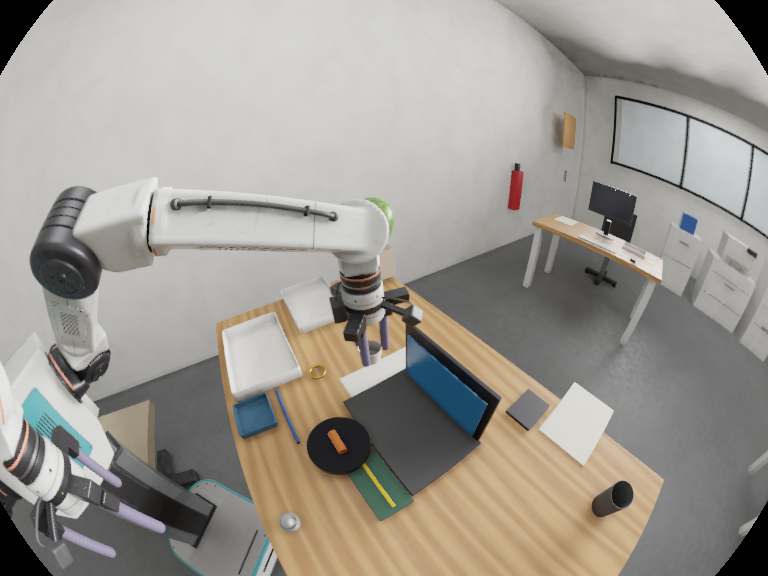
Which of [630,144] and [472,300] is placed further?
[630,144]

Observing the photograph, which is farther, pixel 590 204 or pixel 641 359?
pixel 590 204

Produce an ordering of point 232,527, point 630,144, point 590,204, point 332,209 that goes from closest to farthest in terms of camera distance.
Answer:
point 332,209, point 232,527, point 590,204, point 630,144

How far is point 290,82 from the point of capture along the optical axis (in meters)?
1.339

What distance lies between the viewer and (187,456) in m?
1.118

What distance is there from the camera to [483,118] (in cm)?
236.4

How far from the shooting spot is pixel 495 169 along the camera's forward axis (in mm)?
2818

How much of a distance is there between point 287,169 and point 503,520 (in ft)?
6.884

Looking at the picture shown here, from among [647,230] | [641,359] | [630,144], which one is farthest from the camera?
[647,230]

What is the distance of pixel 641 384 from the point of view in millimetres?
1337

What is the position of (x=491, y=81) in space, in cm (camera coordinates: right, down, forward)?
(121.4, -233.3, 217.4)

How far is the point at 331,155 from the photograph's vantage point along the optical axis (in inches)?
69.76

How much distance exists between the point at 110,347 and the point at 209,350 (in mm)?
942

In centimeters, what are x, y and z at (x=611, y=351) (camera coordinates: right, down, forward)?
(203.9, 56.9, 170.5)

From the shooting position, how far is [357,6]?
1198mm

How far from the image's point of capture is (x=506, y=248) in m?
3.523

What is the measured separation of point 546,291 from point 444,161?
177.5 centimetres

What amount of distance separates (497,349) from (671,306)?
121.00 inches

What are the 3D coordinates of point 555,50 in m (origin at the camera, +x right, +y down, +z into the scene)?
(2.857, -3.957, 2.439)

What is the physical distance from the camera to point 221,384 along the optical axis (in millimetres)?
1662

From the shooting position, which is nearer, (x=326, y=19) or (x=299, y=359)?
(x=299, y=359)

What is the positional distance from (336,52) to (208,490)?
278.0 centimetres

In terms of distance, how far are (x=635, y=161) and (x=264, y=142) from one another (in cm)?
626.6
